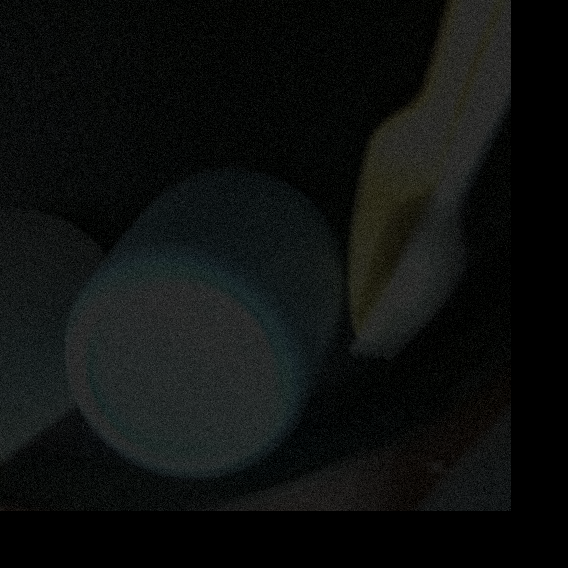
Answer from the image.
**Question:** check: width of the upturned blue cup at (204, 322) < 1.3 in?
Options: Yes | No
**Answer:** No

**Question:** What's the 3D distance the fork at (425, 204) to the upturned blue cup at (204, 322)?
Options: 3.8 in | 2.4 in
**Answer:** 3.8 in

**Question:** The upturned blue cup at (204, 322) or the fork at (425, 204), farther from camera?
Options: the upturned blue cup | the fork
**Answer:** the fork

